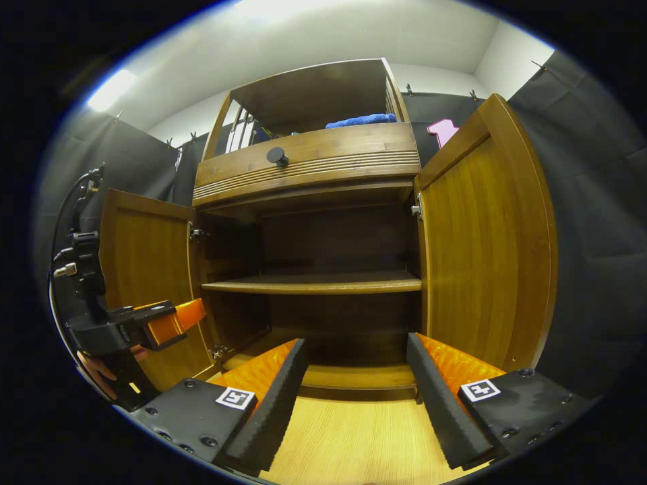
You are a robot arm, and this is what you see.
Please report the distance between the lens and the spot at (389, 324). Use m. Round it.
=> 0.72 meters
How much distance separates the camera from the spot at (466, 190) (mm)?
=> 187 millimeters
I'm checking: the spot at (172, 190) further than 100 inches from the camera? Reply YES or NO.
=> NO
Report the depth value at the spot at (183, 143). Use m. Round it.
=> 1.23 meters
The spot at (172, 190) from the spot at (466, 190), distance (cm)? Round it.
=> 157 centimeters
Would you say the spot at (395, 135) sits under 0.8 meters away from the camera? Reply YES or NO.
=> YES
